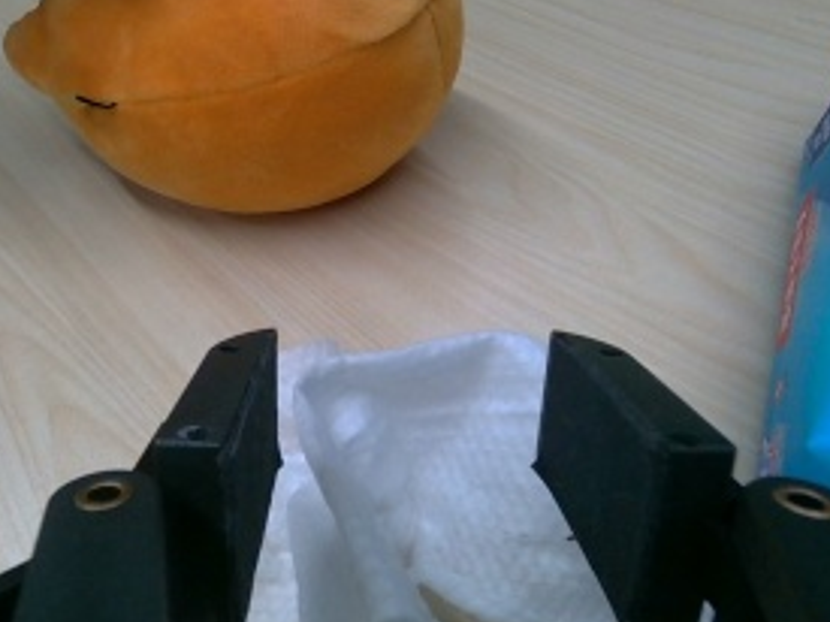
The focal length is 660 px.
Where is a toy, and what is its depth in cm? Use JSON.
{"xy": [252, 83], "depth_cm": 18.5}
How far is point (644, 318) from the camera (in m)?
0.197
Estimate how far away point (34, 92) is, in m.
0.330
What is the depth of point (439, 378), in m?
0.139
